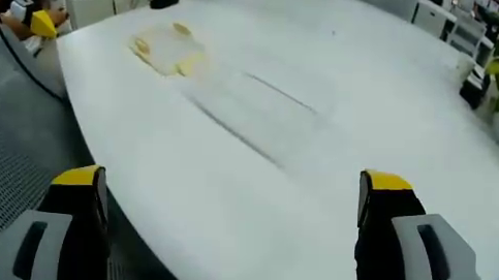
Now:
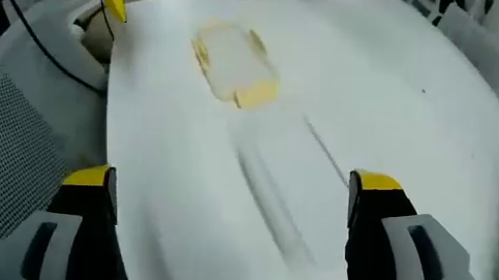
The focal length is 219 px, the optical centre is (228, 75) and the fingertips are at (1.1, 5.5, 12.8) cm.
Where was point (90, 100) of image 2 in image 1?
[57, 110]
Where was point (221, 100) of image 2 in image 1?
[167, 75]
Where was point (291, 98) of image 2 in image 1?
[223, 59]
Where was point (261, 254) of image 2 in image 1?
[257, 171]
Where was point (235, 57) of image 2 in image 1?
[167, 45]
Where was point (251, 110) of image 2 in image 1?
[194, 74]
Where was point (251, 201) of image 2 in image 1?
[226, 134]
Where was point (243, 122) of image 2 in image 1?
[190, 84]
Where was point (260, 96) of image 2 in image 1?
[198, 64]
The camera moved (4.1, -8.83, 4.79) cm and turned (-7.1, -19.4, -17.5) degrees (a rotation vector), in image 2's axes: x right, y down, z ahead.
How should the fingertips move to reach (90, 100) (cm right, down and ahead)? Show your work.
Match in image 1: (57, 110)
Lens distortion: too large to triangulate
Estimated depth: about 27.7 cm
Right of the camera: about -20.5 cm
Down from the camera: about 3.7 cm
From the fingertips = (right, down, depth) - fingertips = (-20.5, 3.7, 27.7) - (1.1, 5.5, 12.8) = (-21.6, -1.8, 14.9) cm
Would closing now pinch that exact spot? no
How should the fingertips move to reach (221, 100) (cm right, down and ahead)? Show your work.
Match in image 1: (167, 75)
Lens distortion: small
Corrected for the turn = (167, 75) rotated by (7.1, 19.4, 17.5) degrees = (248, 42)
Shift in y = 42 - 100 = -58 px
Pixels from centre = 42 - 75 = -33 px
Depth = (focal length * move down - pixels from centre * move ahead) / shift = (219 * (-8.83) - (-33) * 4.79) / (-58) = (-1933.77 - (-158.07)) / (-58) = -1775.7 / (-58) = 30.6 cm
Right of the camera = (x - centre x) * depth / focal length = (221 - 228) * 30.6 / 219 = -1.0 cm
Down from the camera = (y - centre y) * depth / focal length = (100 - 75) * 30.6 / 219 = 3.5 cm
From the fingertips = (right, down, depth) - fingertips = (-1.0, 3.5, 30.6) - (1.1, 5.5, 12.8) = (-2.1, -2.0, 17.8) cm
Would closing now pinch that exact spot? no
